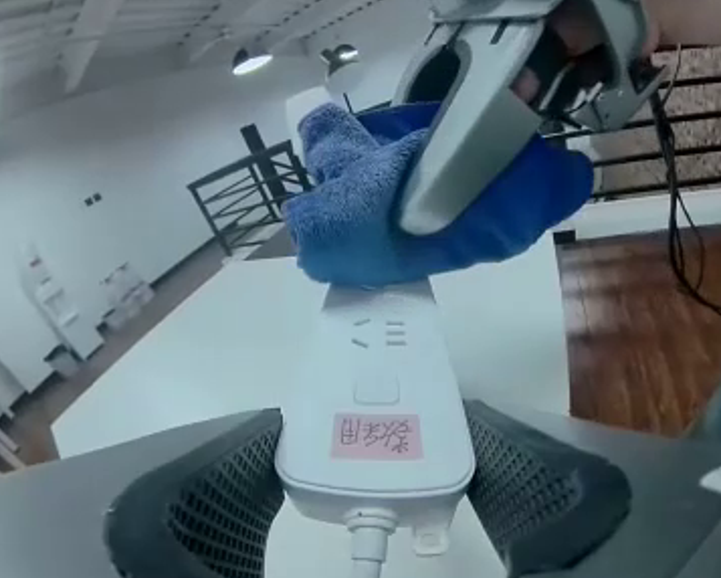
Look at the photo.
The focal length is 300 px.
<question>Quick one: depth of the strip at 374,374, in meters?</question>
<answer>0.106</answer>
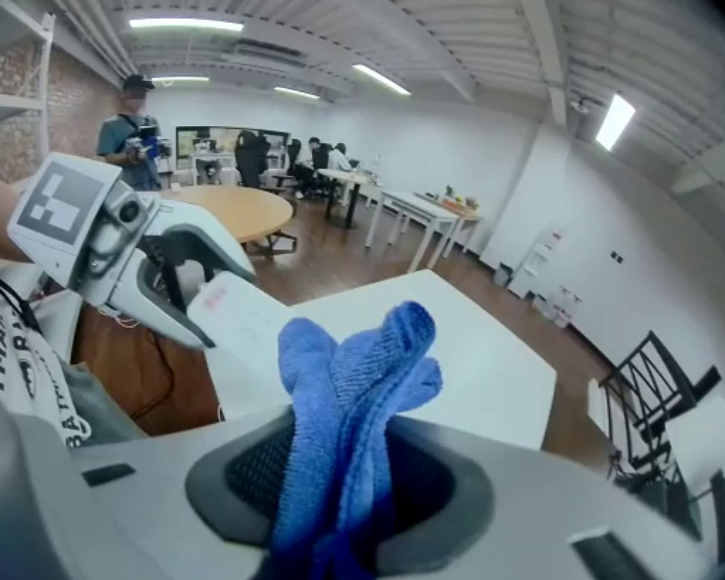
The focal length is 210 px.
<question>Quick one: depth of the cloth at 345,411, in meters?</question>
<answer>0.078</answer>
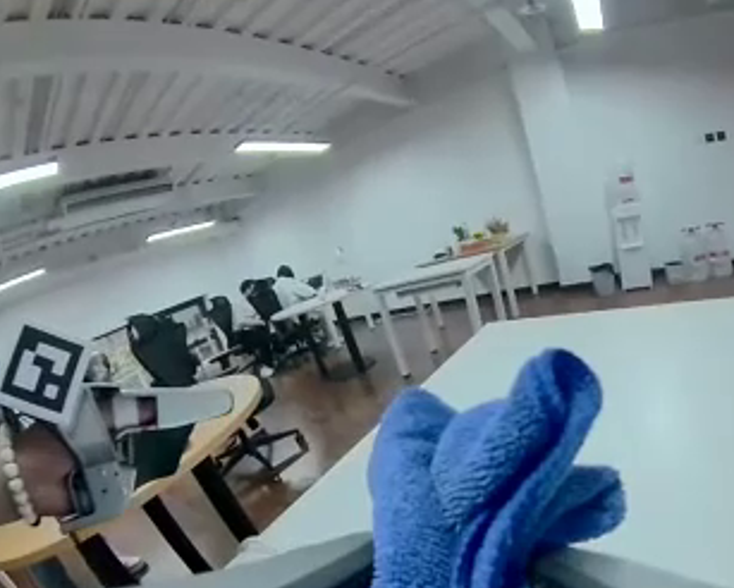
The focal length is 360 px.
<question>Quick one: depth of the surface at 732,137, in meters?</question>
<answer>2.181</answer>
